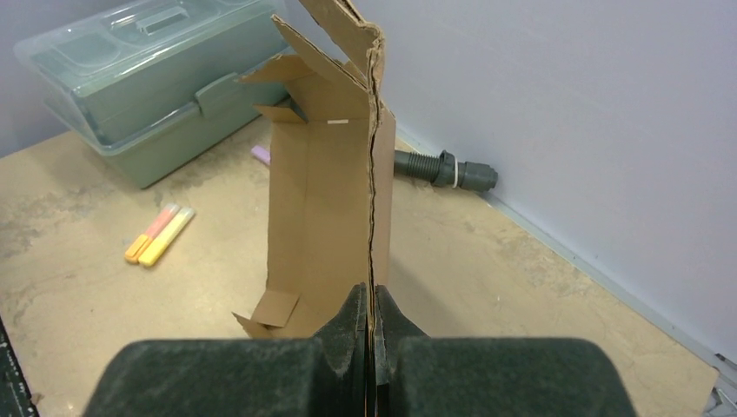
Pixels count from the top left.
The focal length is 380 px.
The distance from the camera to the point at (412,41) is 27.0 inches.
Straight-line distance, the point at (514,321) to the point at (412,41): 20.2 inches.
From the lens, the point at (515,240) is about 25.9 inches away.
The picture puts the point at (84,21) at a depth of 24.3 inches.
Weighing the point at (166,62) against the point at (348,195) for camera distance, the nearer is the point at (348,195).
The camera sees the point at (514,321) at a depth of 22.4 inches.
